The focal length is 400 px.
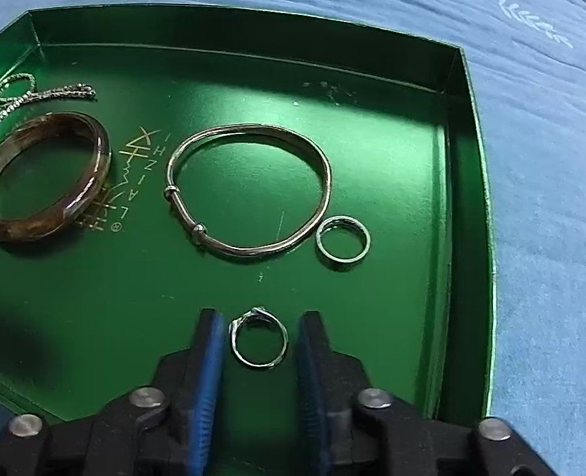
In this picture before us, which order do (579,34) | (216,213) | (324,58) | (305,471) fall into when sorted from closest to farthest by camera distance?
(305,471), (216,213), (324,58), (579,34)

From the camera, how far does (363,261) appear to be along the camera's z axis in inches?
5.94

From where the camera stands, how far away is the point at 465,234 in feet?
0.46

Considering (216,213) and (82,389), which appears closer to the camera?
(82,389)

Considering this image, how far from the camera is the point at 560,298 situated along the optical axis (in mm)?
146

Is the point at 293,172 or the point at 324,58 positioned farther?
the point at 324,58

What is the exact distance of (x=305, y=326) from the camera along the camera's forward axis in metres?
0.12

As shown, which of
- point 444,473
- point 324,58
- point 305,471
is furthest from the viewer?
point 324,58

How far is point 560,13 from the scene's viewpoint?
365 millimetres

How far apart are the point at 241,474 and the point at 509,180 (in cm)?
17.8

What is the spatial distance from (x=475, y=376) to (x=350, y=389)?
0.142ft

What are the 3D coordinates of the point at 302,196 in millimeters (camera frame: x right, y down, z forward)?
(4, -17, 166)

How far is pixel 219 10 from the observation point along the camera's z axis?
0.20 m

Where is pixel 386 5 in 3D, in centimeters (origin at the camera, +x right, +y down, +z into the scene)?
(8.2, -19.3, 29.0)

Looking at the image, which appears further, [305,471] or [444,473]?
[305,471]

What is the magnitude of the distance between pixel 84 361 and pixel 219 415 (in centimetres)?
5.1

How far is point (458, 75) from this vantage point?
0.18 meters

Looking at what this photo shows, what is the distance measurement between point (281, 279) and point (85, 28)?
0.725 ft

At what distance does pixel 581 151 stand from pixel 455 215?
13.5 cm

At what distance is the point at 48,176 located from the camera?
163 millimetres

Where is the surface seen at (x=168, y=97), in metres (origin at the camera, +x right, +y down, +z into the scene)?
(-0.066, -0.076, 0.199)

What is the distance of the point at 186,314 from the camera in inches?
5.33

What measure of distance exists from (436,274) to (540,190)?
0.09 m
